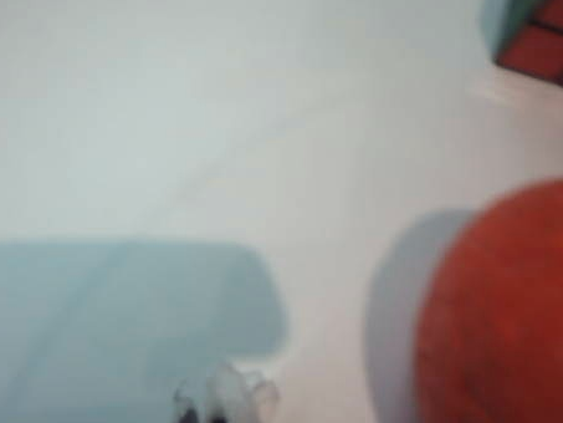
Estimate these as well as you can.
In this picture, how far from the camera is the spot at (449,300)?
Answer:
Approx. 93 mm
Work out how far the spot at (286,222) is from the camera's viewpoint.
Answer:
Approx. 137 mm
The spot at (377,55) is it farther from camera than the spot at (56,158)? (yes/no)
Answer:
Yes
How far does the camera sit from the spot at (238,347)?
Answer:
Approx. 126 mm
